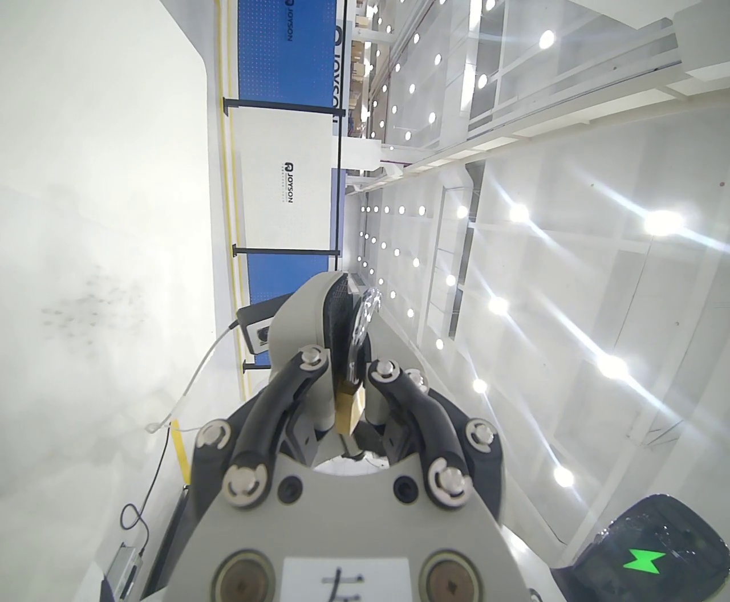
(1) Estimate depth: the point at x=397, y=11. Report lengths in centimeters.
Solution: 514.1 cm
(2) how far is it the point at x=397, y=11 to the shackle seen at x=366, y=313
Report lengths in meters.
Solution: 7.794 m
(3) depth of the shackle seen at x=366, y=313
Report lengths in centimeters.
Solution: 12.3 cm
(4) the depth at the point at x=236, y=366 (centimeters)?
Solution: 331.6 cm
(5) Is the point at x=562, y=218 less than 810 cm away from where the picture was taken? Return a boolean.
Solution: true
